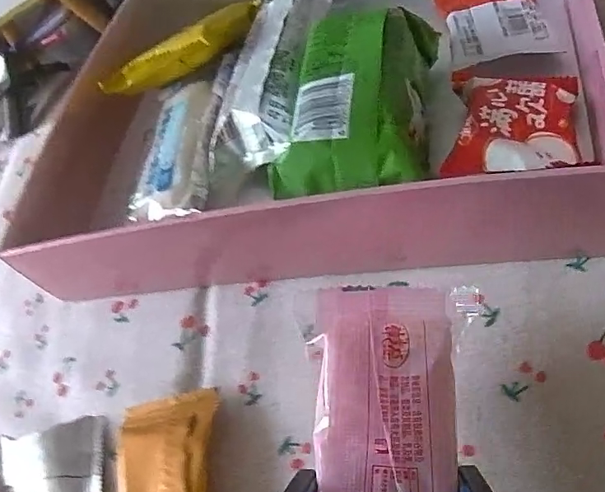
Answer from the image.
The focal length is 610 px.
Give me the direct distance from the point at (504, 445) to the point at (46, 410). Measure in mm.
194 mm
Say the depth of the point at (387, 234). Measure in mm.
195 mm
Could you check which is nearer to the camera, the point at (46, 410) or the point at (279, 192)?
the point at (279, 192)
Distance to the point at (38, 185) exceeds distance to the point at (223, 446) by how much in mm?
68 mm
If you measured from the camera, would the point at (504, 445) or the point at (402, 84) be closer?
the point at (504, 445)
